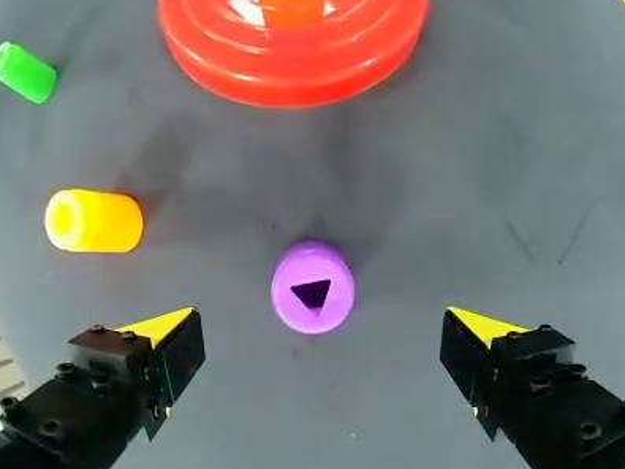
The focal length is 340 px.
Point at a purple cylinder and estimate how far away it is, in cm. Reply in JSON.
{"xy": [312, 282], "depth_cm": 11.6}
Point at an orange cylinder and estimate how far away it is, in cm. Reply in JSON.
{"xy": [84, 222], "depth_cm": 11.5}
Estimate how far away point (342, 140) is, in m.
0.175
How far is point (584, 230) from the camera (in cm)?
17.9
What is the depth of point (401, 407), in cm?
15.8
